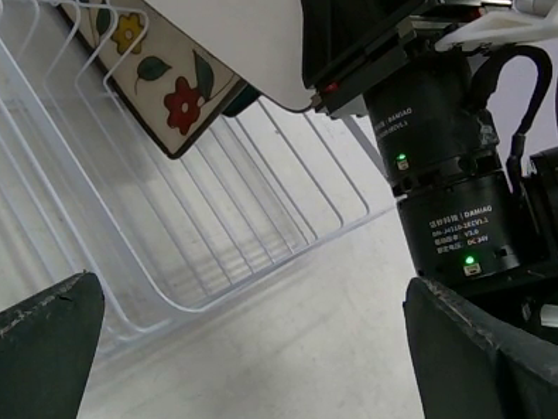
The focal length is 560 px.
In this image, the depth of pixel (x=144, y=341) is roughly 37.8 cm.
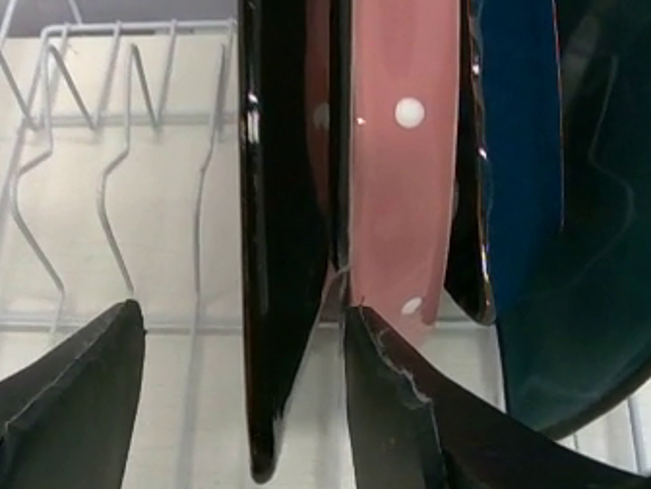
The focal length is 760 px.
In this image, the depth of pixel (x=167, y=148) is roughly 36.8 cm.
